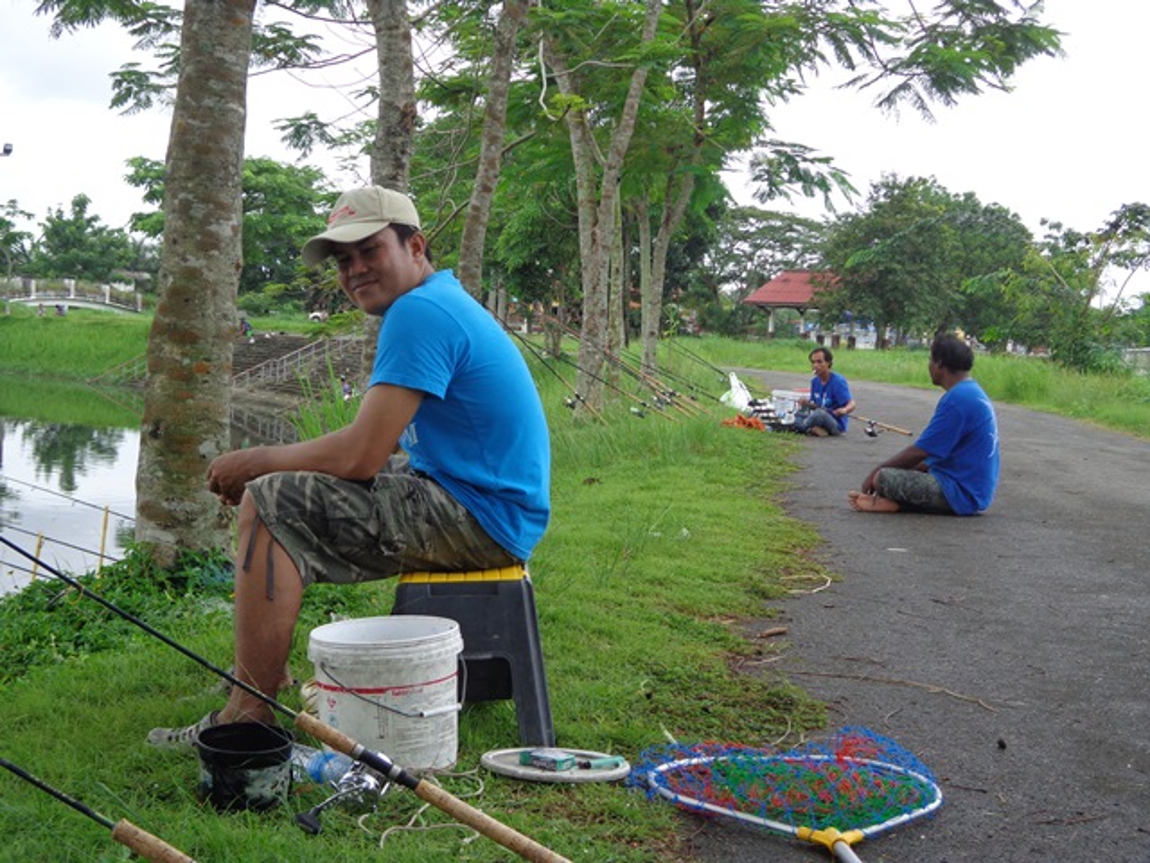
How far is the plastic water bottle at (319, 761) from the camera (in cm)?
329.5
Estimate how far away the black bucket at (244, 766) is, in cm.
305.1
